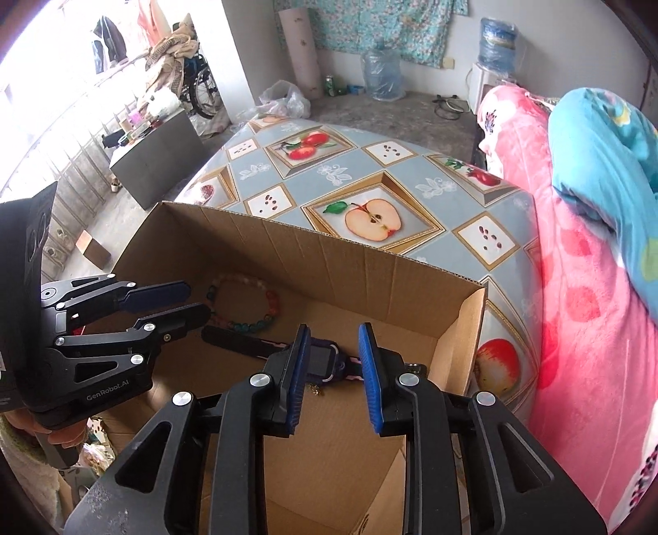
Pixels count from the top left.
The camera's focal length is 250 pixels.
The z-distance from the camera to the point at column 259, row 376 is 8 centimeters.
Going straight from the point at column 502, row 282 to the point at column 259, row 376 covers 25 centimeters.
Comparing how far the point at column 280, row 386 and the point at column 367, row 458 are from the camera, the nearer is the point at column 280, row 386.
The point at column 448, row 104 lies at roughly 138 centimeters from the camera.
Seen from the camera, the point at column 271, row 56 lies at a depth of 126 centimeters.
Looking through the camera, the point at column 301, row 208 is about 32 centimeters away.
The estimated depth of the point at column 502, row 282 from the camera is 23 centimeters.
